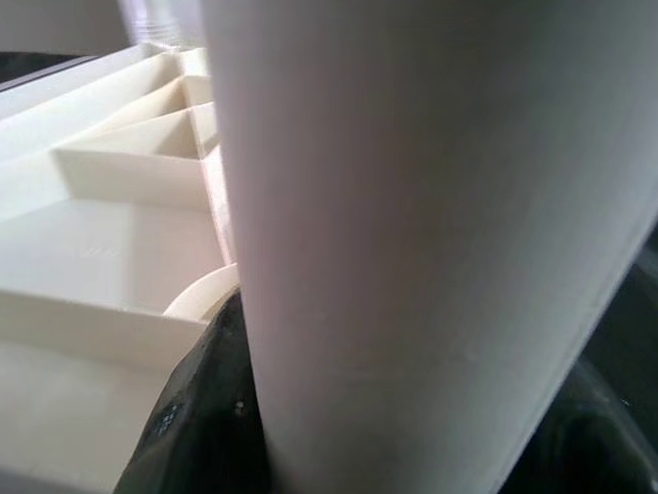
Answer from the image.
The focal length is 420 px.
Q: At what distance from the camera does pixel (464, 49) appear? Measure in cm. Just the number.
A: 4.0
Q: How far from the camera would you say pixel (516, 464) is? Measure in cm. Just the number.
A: 6.2
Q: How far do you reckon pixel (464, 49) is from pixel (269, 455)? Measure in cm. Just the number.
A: 5.9
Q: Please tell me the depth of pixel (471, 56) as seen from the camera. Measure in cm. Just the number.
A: 4.0
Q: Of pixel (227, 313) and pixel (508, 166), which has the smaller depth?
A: pixel (508, 166)
